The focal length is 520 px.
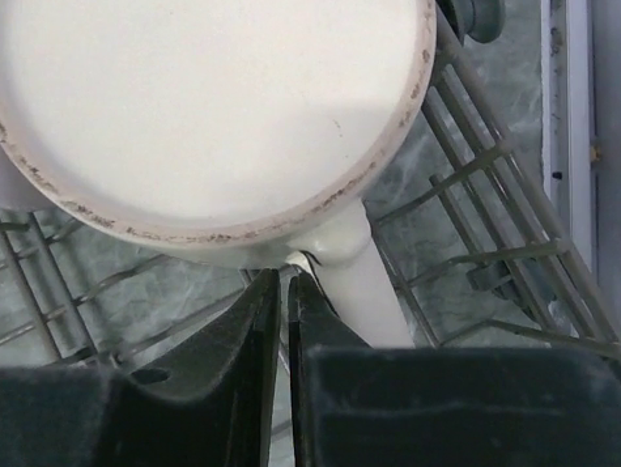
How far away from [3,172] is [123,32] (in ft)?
0.230

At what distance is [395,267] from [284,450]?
0.293ft

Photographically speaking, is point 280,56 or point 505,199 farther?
point 505,199

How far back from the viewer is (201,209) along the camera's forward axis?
0.102m

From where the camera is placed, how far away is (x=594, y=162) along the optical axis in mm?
259

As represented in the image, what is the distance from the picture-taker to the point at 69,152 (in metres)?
0.103

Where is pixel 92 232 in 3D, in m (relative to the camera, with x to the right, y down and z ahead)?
(-0.094, -0.001, 0.219)

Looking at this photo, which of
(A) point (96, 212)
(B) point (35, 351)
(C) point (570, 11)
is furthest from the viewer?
(C) point (570, 11)

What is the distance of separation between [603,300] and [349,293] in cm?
6.8

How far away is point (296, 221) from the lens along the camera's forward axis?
102mm

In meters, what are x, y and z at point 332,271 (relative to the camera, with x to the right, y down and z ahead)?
(0.005, 0.009, 0.118)

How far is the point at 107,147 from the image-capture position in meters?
0.104

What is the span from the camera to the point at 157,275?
218 millimetres

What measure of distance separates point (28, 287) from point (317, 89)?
0.553 ft

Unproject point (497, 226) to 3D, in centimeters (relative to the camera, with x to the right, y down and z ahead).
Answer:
(6.0, -0.2, 16.5)

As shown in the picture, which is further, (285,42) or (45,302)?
(45,302)

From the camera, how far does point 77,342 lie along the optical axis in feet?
0.702

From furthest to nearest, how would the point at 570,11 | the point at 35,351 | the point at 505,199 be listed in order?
the point at 570,11 → the point at 35,351 → the point at 505,199

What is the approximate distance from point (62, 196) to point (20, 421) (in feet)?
0.244

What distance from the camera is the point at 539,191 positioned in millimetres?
131

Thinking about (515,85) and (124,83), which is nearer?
(124,83)

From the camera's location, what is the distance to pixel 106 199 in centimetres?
10.1
